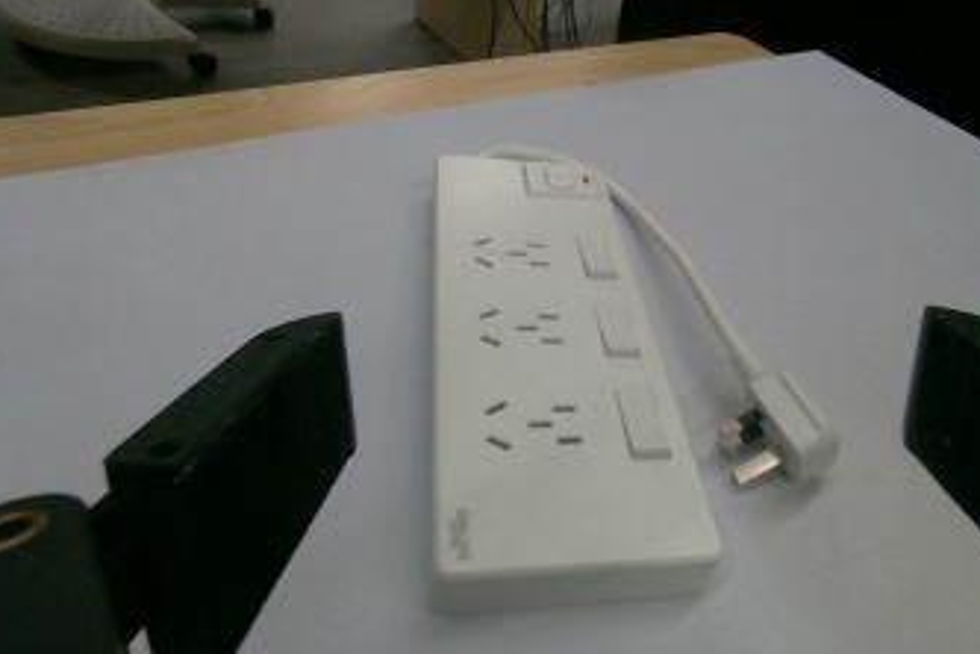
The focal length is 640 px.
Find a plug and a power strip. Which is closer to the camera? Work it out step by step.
Plug: at (784, 422), depth ~ 22.1 cm
Power strip: at (572, 519), depth ~ 18.9 cm
Depths: 18.9 < 22.1
Closer to the camera: power strip
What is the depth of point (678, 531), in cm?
19.2
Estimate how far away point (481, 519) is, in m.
0.18
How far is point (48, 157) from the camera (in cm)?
33.6
